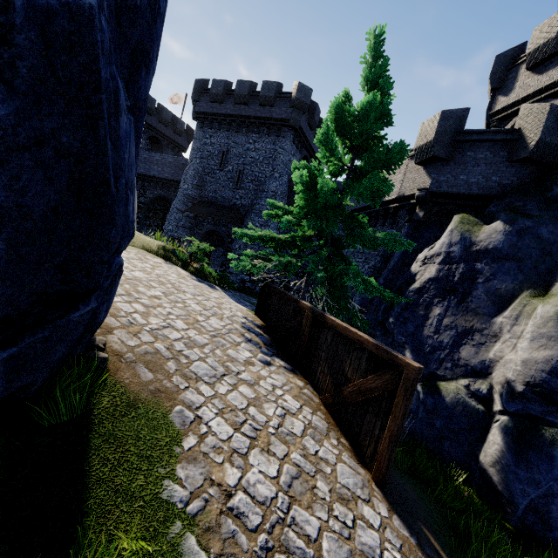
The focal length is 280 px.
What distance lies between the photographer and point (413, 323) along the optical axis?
9.20 meters

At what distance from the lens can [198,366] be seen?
16.3 feet

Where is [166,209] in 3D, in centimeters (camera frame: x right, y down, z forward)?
(-1440, -884, 3559)

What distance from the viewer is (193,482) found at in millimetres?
3146

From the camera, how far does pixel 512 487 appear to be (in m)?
5.98

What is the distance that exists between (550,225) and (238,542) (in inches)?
457

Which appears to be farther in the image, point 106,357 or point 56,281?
point 106,357

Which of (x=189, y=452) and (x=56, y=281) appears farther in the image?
(x=189, y=452)

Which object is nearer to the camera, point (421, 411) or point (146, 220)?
point (421, 411)

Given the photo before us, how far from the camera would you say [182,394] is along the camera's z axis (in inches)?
164

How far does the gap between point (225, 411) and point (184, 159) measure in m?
31.7

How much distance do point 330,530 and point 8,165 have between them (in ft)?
14.4

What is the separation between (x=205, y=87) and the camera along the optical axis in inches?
1017

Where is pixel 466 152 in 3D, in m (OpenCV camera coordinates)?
(7.72, -5.24, 11.52)

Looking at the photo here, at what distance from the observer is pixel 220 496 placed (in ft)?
10.3

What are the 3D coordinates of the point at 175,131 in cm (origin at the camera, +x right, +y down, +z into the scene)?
(-1335, -1910, 3606)

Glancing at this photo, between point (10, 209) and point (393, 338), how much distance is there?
996 cm

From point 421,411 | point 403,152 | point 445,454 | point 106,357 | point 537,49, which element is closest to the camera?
point 106,357

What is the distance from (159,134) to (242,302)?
32.6 meters

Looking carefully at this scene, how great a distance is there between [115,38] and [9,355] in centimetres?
260

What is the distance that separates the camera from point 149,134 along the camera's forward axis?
1323 inches

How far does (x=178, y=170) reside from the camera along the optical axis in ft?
101

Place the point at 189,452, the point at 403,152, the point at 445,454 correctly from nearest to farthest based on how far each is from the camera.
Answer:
the point at 189,452 < the point at 445,454 < the point at 403,152
